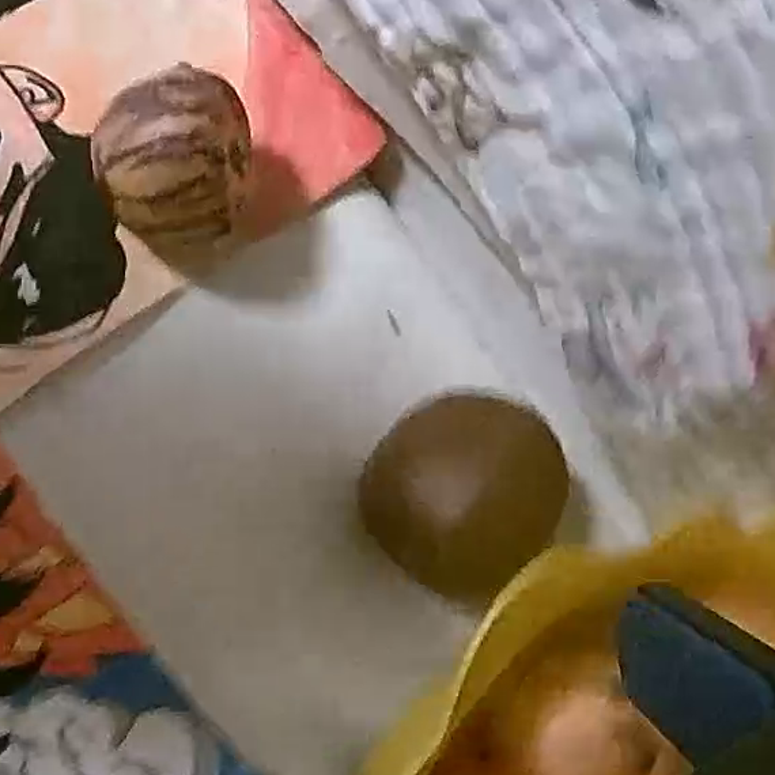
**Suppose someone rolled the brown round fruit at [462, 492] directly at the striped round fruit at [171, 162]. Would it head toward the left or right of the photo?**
left

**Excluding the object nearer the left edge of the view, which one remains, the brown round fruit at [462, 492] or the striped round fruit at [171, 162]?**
the brown round fruit

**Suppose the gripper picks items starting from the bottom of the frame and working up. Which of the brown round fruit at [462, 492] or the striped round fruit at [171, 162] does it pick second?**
the striped round fruit

